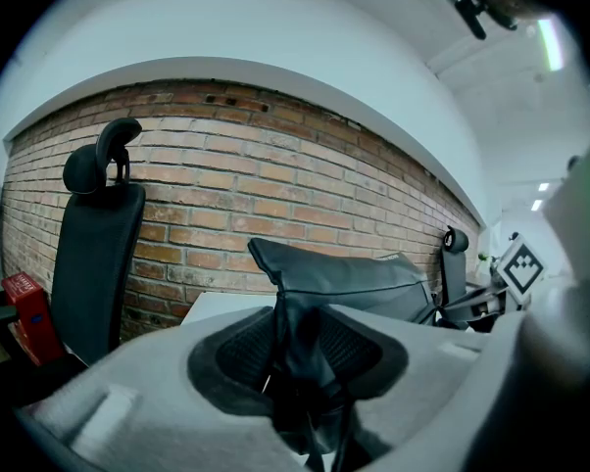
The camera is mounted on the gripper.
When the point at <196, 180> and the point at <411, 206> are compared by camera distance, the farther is the point at <411, 206>.
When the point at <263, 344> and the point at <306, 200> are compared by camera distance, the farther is the point at <306, 200>.
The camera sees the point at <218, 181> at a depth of 387 mm.
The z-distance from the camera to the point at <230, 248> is 409 mm.
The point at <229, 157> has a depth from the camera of 391 mm.
